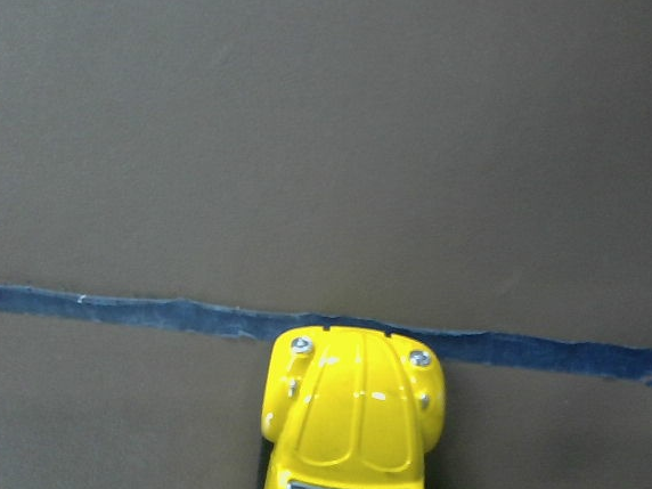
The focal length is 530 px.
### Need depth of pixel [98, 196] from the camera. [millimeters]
The depth is 154mm.

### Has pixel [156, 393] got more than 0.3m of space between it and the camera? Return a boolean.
false

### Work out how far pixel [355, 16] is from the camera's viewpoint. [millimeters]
The depth is 158mm.

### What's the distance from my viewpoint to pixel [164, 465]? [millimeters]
Roughly 154mm from the viewpoint.

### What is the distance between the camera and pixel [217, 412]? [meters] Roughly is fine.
0.15m.

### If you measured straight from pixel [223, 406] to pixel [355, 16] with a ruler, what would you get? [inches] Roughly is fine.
Somewhere around 5in.

